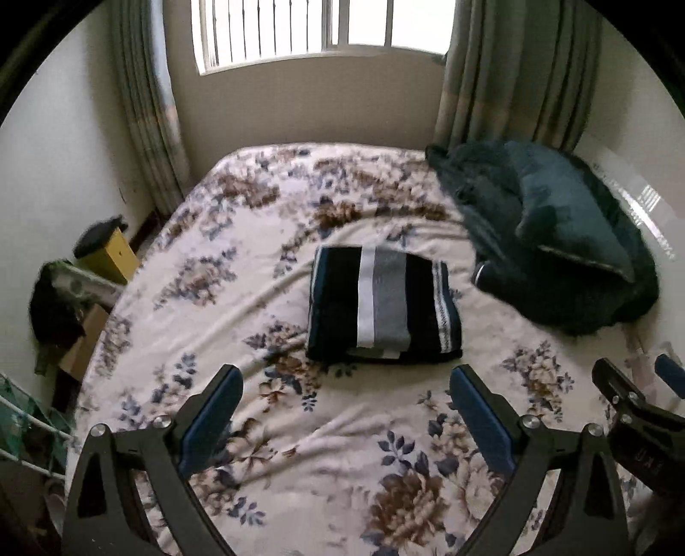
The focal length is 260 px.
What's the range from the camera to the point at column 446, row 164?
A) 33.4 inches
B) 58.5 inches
A
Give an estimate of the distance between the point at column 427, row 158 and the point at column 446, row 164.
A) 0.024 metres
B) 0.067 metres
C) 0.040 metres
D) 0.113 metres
D
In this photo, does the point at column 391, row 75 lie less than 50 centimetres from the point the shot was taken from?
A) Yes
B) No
B
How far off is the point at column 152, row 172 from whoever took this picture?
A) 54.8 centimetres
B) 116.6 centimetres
B
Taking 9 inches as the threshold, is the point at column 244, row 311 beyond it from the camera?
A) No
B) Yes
B
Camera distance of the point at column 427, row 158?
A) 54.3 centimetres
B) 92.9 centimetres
B
